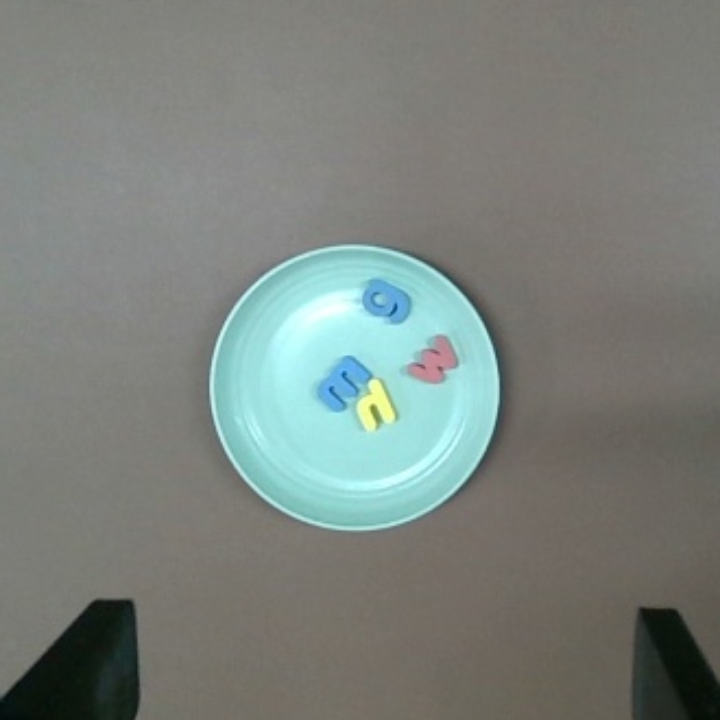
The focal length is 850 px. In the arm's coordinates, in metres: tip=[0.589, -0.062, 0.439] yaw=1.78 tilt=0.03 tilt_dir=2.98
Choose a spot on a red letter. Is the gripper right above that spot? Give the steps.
Red letter: at (435, 361)
Spot straight below the gripper: (421, 380)
Error right in the image: about 0.010 m
Error up in the image: about 0.014 m
Image right, in the arm's axes = (cos(yaw), sin(yaw)) = (cos(1.78), sin(1.78)) = (-0.208, 0.978)
Image up, in the arm's axes = (-sin(yaw), cos(yaw)) = (-0.978, -0.208)
Move = error right * image right + error up * image up = 0.010 * (-0.208, 0.978) + 0.014 * (-0.978, -0.208) = (-0.016, 0.007) m
Target = tip + move = (0.589, -0.062) + (-0.016, 0.007) = (0.573, -0.055) m
Length of the move = sqrt((-0.016)^2 + 0.007^2) = 0.017 m
Lined up (within 0.02 m)? 0.017 < 0.02, so yes
